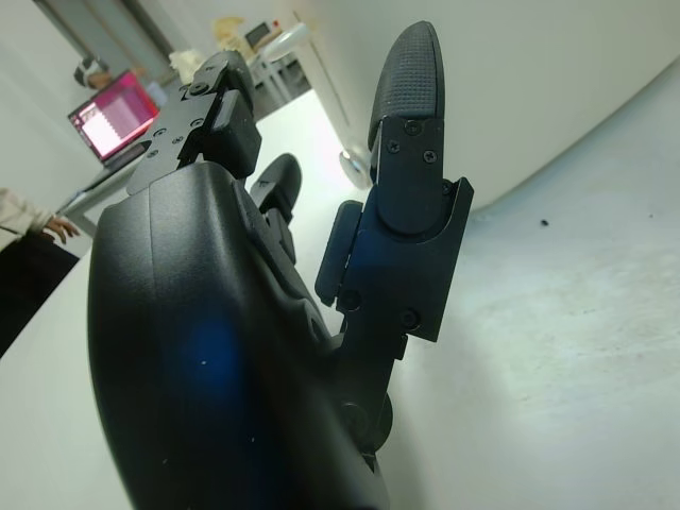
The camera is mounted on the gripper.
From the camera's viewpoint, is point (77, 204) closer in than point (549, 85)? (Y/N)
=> N
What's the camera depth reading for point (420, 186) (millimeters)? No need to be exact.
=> 73
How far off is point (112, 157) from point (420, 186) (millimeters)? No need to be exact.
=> 1087
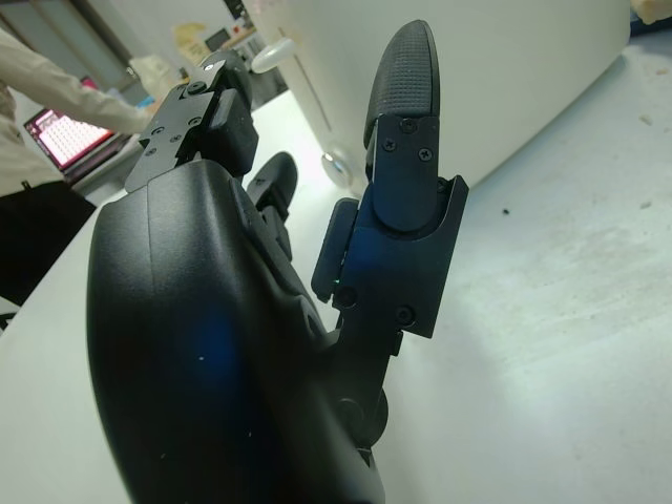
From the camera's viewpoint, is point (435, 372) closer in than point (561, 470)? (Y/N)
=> N
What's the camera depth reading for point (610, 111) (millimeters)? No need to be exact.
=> 171
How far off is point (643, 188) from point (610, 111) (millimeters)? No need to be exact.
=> 64
